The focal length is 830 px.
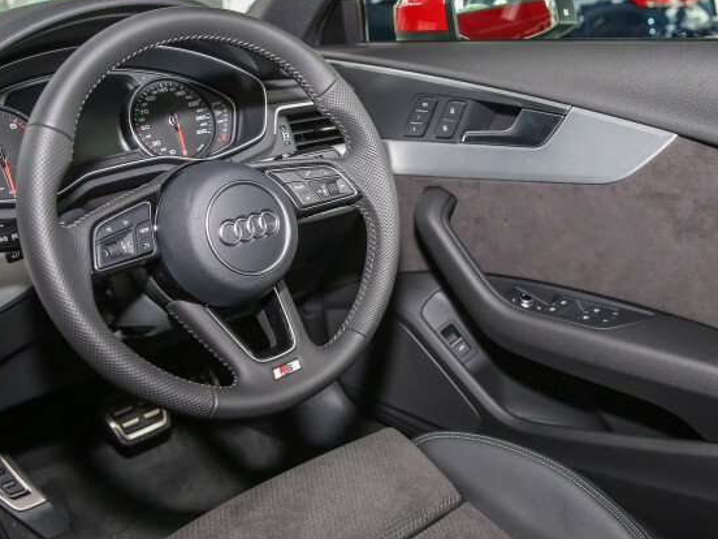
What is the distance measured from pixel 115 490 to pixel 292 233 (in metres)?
1.07

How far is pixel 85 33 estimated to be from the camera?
140cm

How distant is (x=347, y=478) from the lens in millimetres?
1238

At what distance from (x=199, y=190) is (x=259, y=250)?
116mm

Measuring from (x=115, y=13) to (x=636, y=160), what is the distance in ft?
2.92

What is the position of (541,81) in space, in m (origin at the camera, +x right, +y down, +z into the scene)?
(0.34, -0.35, 1.52)

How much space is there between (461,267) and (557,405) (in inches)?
14.1

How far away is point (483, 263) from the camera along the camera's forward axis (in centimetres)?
171

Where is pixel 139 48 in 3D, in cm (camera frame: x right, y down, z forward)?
(-28, -28, 110)

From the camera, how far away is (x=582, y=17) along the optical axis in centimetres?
165

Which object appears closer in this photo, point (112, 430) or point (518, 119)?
point (518, 119)

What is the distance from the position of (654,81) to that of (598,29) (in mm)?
283

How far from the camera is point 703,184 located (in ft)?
4.42

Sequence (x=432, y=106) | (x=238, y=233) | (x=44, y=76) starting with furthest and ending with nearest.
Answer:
(x=432, y=106) → (x=44, y=76) → (x=238, y=233)

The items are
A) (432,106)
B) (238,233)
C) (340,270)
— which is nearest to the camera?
(238,233)

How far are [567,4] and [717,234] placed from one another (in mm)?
619

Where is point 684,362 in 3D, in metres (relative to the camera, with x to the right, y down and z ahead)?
(0.57, 0.16, 1.38)

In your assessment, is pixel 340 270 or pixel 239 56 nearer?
pixel 239 56

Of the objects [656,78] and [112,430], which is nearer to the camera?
[656,78]

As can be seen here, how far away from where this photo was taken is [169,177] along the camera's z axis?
3.99 ft

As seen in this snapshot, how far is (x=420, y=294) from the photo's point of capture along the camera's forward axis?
184 cm

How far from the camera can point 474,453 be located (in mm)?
1246

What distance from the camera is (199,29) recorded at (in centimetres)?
114
